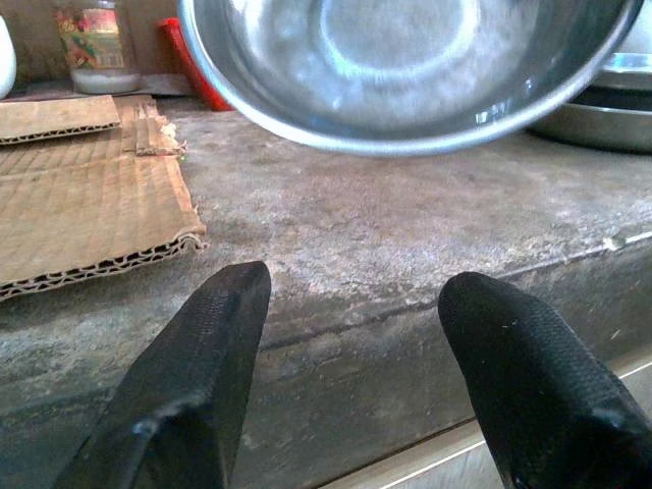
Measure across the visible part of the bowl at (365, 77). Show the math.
Real span ≈ 12.8 cm
Edge pixels: (206, 77), (593, 77)
Span in the image = 593 - 206 = 387 px
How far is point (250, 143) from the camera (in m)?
0.305
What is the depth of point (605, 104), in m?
0.272
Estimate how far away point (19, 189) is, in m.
0.201
